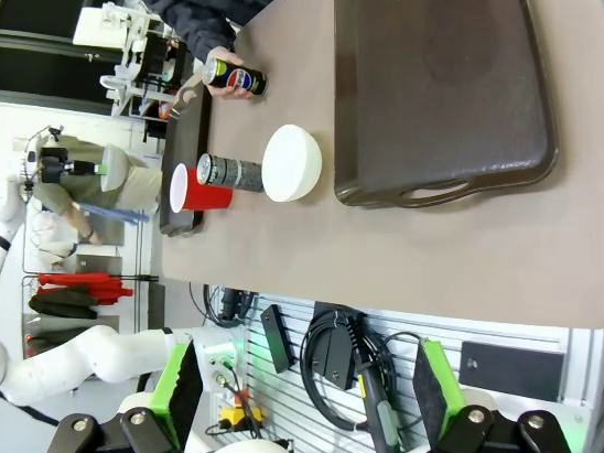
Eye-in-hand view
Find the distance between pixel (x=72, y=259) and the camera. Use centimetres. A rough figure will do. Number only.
360

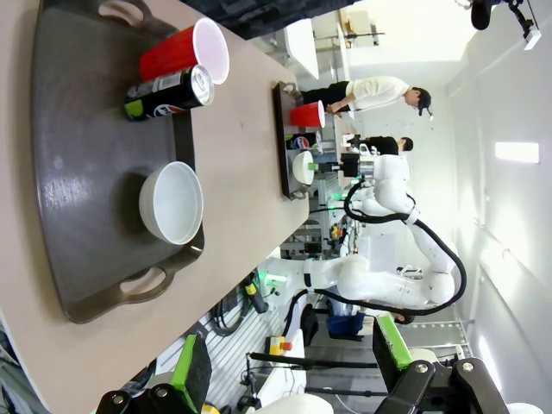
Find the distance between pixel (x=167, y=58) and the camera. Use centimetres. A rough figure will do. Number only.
39

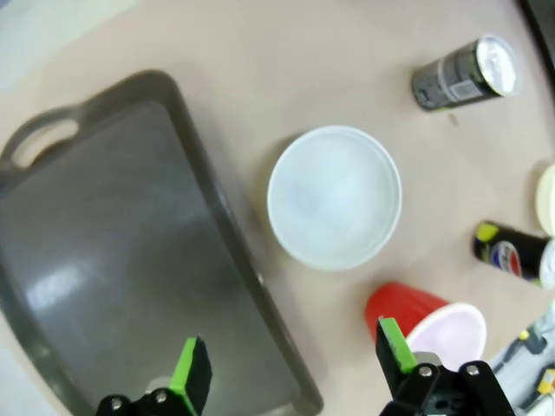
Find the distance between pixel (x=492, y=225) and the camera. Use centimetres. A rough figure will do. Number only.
32

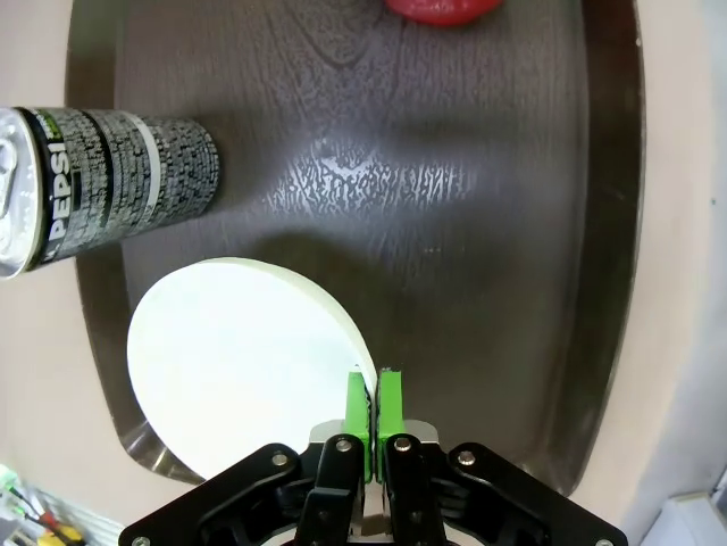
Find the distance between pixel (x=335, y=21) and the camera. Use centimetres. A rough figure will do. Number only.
16

